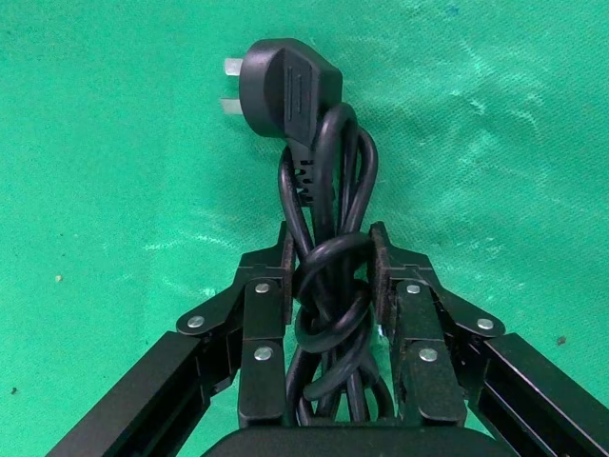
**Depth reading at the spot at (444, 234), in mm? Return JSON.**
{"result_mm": 168}

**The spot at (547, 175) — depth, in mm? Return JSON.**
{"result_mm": 157}

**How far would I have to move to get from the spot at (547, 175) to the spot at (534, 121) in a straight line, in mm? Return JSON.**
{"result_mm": 21}

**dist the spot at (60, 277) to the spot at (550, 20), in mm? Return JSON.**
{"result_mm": 228}

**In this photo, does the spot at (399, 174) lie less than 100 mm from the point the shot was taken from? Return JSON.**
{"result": false}

